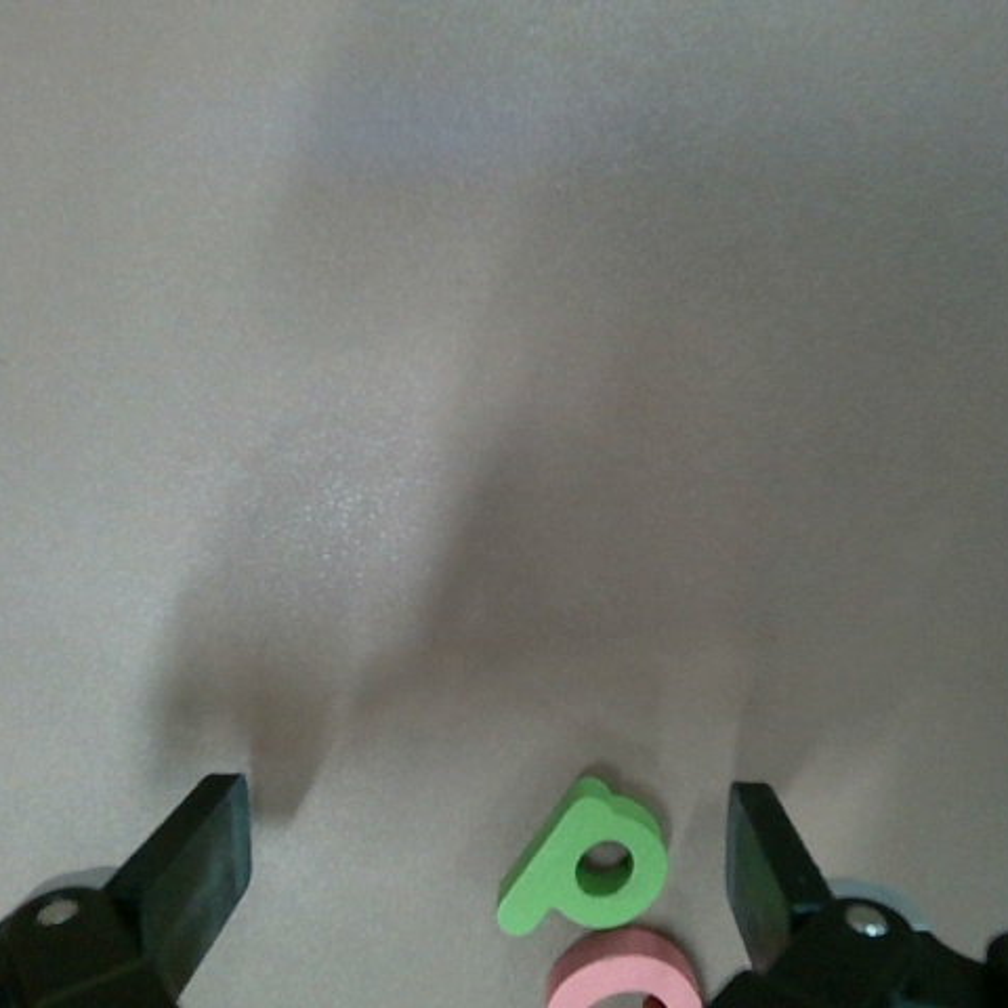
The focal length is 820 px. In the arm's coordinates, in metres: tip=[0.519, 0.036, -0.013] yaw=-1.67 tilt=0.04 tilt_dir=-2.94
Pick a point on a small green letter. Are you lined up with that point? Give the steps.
Small green letter: pixel (549, 880)
Going straight down, the gripper lands at: (488, 820)
Offset right in the picture ≈ 0.012 m
Offset up in the picture ≈ -0.006 m
Picture right, in the arm's axes = (cos(yaw), sin(yaw)) = (cos(-1.67), sin(-1.67)) = (-0.099, -0.995)
Picture up, in the arm's axes = (-sin(yaw), cos(yaw)) = (0.995, -0.099)
Move = offset right × picture right + offset up × picture up = 0.012 × (-0.099, -0.995) + (-0.006) × (0.995, -0.099) = (-0.007, -0.011) m
Goal = tip + move = (0.519, 0.036) + (-0.007, -0.011) = (0.512, 0.025) m
Distance to move = √((-0.007)² + (-0.011)²) = 0.013 m
Lined up (within 0.02 m)? 0.013 < 0.02, so yes
